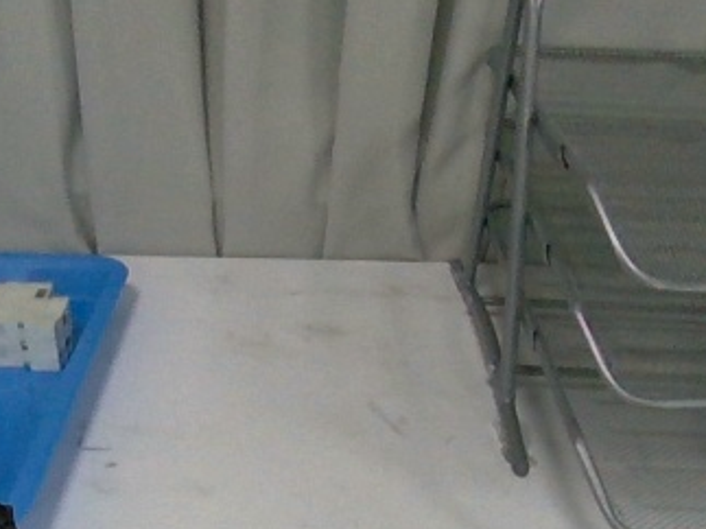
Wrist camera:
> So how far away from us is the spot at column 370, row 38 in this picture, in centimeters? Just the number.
66.2
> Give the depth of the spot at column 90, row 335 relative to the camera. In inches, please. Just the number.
23.3
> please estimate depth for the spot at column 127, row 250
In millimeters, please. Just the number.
745
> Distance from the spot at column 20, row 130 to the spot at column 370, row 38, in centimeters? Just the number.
28.2
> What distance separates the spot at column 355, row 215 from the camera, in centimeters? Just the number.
74.1
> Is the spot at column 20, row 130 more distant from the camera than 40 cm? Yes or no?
Yes.
